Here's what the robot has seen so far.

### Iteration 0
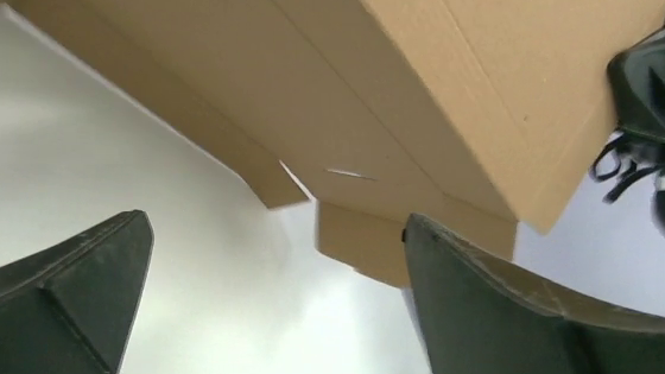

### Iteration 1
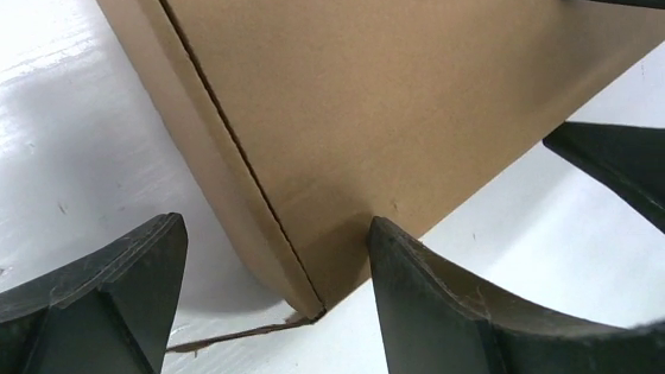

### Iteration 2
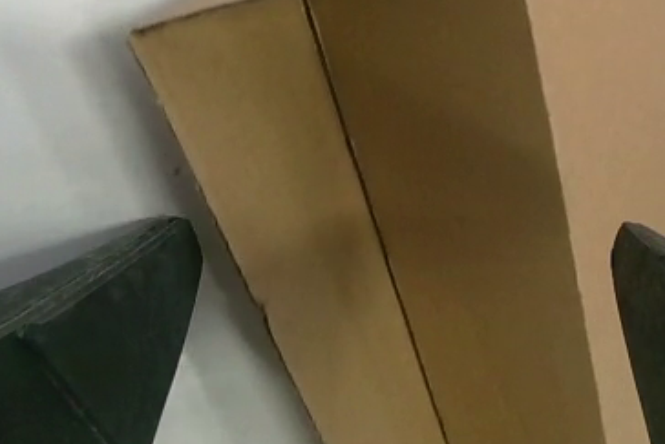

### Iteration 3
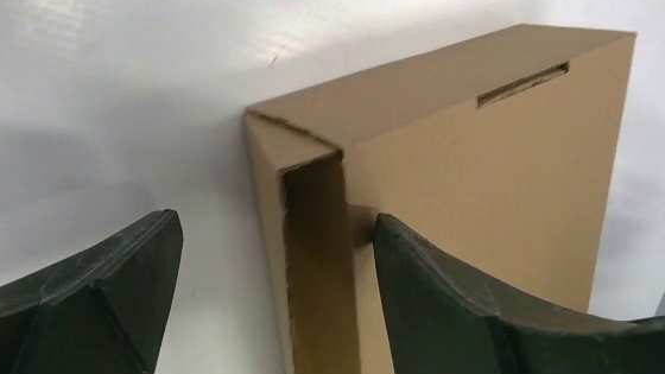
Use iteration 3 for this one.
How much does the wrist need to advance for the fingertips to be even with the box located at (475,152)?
0.032 metres.
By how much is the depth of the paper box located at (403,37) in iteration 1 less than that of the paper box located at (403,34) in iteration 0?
0.033 metres.
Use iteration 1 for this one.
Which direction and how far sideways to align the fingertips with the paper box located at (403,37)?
0.041 metres to the right.
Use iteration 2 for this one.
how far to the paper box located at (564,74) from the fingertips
0.048 metres.
